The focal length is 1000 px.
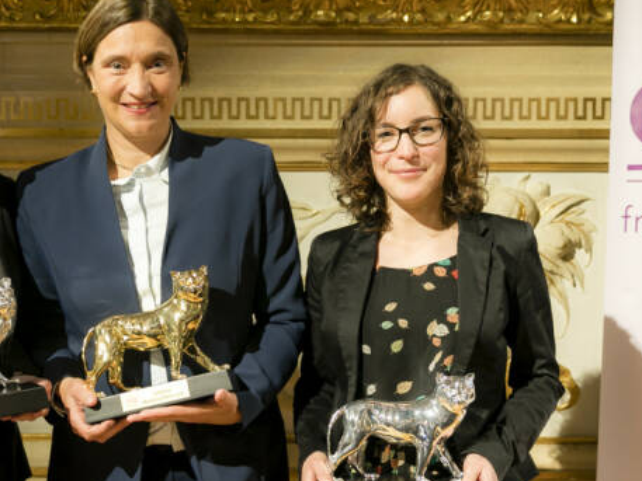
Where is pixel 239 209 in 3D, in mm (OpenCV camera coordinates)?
(-179, -67, 2179)

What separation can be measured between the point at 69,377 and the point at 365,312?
65cm

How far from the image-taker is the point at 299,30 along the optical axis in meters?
3.13

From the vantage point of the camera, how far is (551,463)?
3269mm

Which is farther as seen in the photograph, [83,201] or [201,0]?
[201,0]

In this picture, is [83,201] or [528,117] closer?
[83,201]

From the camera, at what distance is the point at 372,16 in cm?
313

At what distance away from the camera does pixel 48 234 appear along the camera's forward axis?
2.14 meters

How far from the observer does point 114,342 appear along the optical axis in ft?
6.54

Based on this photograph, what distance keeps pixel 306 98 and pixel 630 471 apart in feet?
4.74

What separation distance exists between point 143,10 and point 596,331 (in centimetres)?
189

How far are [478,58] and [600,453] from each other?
124cm

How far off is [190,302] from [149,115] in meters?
0.41

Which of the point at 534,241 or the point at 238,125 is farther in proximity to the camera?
the point at 238,125

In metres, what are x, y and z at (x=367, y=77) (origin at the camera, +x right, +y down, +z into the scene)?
(0.14, -0.50, 3.16)

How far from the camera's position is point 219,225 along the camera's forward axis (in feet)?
7.04

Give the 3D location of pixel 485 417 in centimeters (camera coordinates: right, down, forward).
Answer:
(36, 39, 222)

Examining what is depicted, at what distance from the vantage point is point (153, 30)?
2.10 metres

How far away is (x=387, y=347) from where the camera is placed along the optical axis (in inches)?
84.7

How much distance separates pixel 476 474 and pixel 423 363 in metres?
0.25

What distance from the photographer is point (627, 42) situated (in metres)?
2.89
